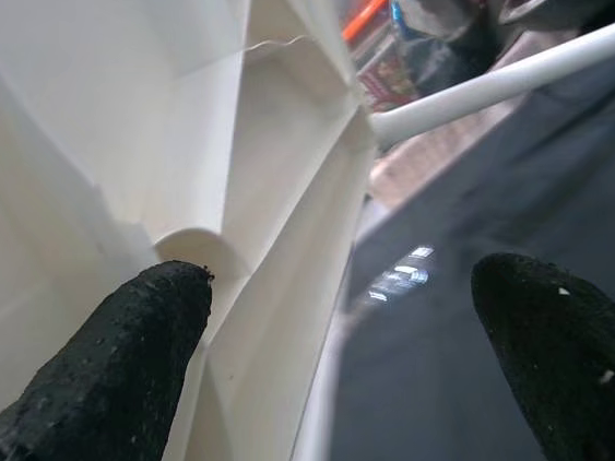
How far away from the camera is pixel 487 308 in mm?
99

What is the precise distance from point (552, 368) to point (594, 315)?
0.011 metres

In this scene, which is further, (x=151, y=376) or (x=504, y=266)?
(x=504, y=266)

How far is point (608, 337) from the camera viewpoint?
6.4cm

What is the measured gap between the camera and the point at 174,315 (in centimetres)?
8.0

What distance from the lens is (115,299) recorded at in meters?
0.074

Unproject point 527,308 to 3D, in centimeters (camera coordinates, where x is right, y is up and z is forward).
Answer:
(4.0, -1.4, 8.1)

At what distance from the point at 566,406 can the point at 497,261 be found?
35mm

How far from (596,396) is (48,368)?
76mm

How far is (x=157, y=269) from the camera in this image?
87 millimetres

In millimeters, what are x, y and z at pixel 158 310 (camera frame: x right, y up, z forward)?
(-25, -14, 75)

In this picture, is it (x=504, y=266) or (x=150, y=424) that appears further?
(x=504, y=266)

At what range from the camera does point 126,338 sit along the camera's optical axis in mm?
64

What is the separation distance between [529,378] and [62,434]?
7.6cm

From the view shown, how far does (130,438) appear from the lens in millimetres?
63

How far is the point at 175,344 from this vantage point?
8.0 cm

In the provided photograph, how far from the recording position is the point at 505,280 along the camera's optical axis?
0.089 metres

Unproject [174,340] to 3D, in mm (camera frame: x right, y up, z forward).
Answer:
(-24, -20, 80)

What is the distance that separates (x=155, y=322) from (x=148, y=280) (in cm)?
1.1
